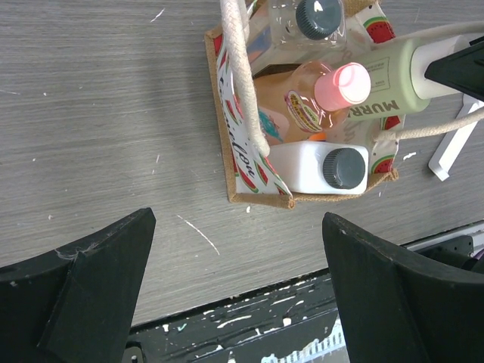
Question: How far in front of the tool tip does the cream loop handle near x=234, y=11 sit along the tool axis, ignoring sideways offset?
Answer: About 6.9 centimeters, forward only.

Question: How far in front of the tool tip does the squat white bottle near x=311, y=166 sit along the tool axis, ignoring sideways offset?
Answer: About 8.9 centimeters, forward only.

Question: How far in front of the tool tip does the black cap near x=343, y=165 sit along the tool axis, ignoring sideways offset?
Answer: About 8.4 centimeters, forward only.

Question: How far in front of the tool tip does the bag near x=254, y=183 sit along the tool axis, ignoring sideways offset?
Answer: About 12.1 centimeters, forward only.

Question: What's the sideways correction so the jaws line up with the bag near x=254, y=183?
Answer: Looks like 1.5 centimeters right.

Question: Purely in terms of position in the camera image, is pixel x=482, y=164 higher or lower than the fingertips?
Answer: In the camera image, pixel x=482, y=164 appears higher than the fingertips.

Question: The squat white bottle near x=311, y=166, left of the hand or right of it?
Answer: Hmm, right.

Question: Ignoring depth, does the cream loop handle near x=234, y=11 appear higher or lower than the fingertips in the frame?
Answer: In the frame, the cream loop handle near x=234, y=11 appears higher than the fingertips.

